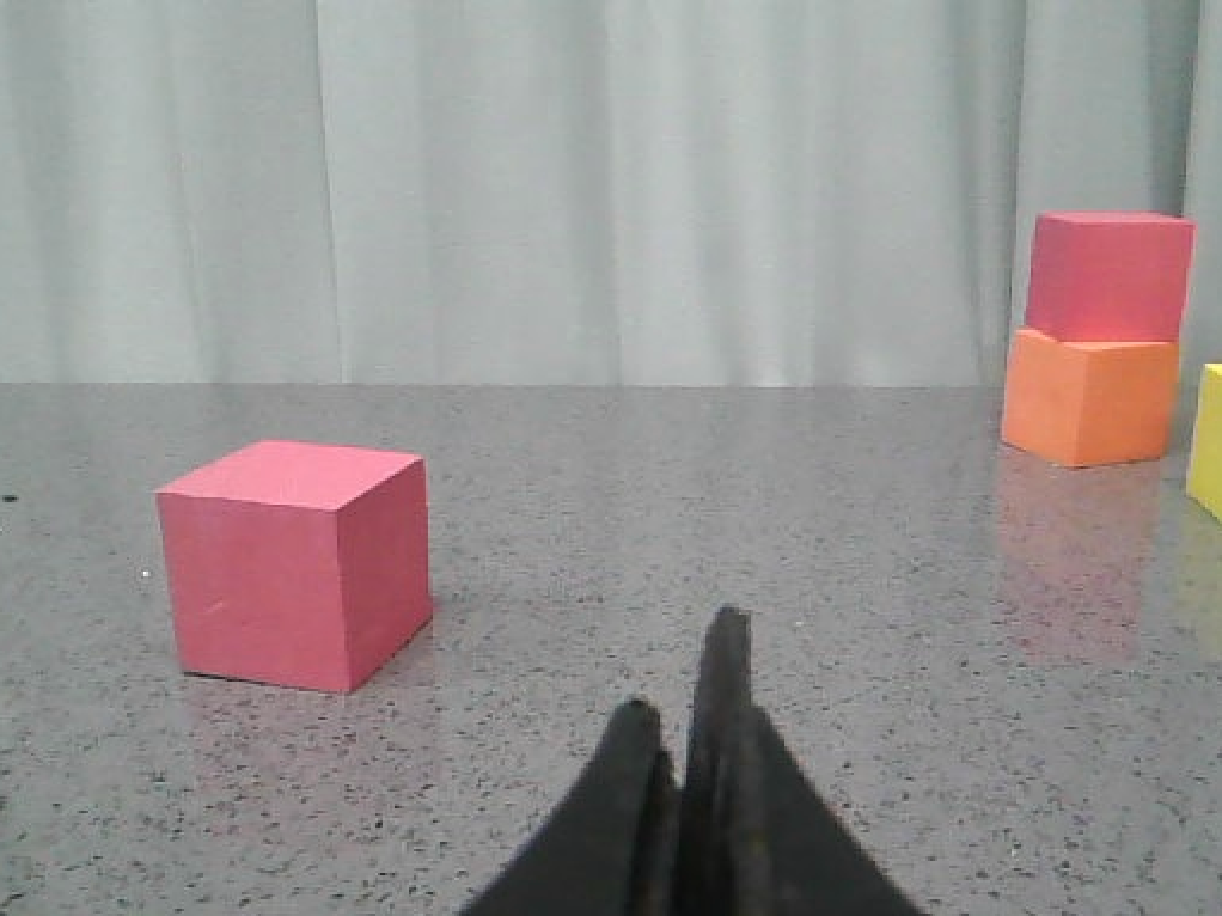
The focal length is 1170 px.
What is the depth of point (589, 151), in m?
0.737
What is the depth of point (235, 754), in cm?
33.1
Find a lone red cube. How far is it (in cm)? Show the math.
Location: (297, 563)
Edges: (168, 572), (426, 562)
Size in pixels = √((426 - 168)² + (572 - 562)²) = 258 px
Physical size ≈ 7.9 cm
Distance from the camera = focal length × physical size / size in pixels = 1170 × 7.9 / 258 = 35.8 cm
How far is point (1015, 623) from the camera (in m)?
0.418
